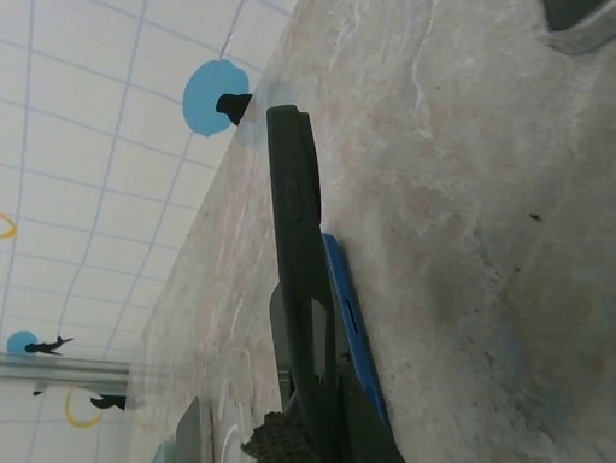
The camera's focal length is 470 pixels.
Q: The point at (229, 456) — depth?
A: 31.1 centimeters.
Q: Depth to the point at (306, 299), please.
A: 9.3 centimeters.
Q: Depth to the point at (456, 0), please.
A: 19.5 centimeters.
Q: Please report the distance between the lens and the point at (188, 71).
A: 44.7 centimeters.
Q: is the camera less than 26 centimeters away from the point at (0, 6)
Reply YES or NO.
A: NO.
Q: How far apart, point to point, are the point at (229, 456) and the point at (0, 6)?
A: 39.2 centimeters.
